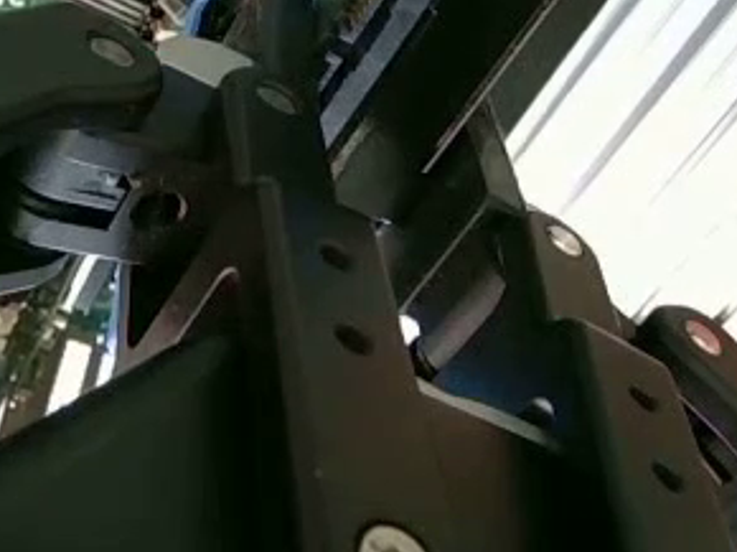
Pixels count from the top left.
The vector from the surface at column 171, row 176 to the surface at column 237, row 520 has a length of 5 centimeters.
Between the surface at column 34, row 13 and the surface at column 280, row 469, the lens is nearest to the surface at column 280, row 469.
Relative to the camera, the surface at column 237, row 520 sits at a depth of 7 centimeters.
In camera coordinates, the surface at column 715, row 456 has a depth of 11 centimeters.
